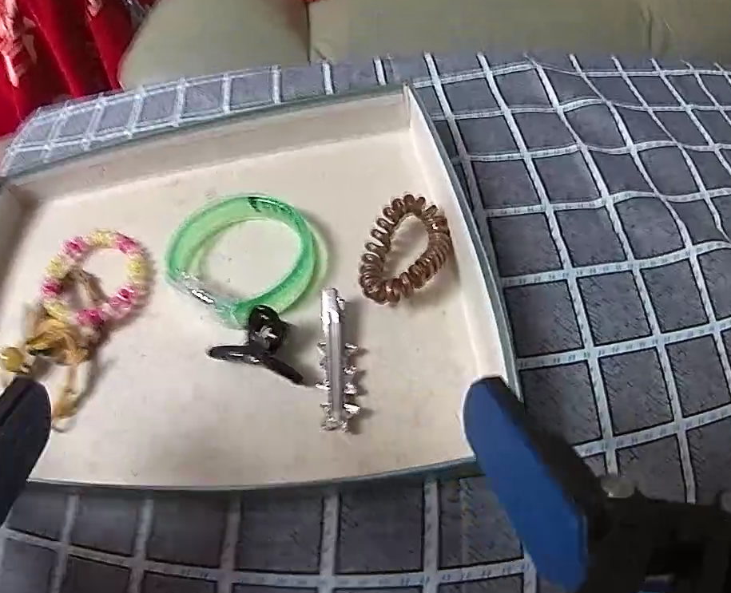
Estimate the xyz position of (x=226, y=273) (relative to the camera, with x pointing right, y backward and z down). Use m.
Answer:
(-0.070, -0.242, -0.011)

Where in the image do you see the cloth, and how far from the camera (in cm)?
(670, 297), 21.7 cm

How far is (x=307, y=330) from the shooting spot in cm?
22.2

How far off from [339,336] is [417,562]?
100mm

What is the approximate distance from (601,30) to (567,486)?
62.9 centimetres

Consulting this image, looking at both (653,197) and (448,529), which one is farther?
(653,197)

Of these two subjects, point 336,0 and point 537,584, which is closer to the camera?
point 537,584

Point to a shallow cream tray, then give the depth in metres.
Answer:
[435,144], 0.241 metres

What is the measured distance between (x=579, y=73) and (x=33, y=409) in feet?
1.243

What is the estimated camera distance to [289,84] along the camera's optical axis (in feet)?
1.098

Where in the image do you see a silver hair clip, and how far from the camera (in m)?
(336, 361), 0.205 m

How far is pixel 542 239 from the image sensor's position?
0.242 meters

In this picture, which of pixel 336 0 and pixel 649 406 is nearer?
pixel 649 406

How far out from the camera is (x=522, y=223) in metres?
0.248

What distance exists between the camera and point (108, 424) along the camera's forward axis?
201 mm

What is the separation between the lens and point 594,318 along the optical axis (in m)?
0.216

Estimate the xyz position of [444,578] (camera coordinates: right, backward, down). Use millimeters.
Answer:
(35, -163, 106)

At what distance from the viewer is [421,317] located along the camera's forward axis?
22.3 cm

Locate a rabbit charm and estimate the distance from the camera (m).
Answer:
(45, 344), 0.211 m

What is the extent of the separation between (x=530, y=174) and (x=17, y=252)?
328mm

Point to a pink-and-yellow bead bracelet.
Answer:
[101,271]

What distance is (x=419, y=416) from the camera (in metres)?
0.199

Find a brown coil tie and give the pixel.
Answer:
(405, 258)
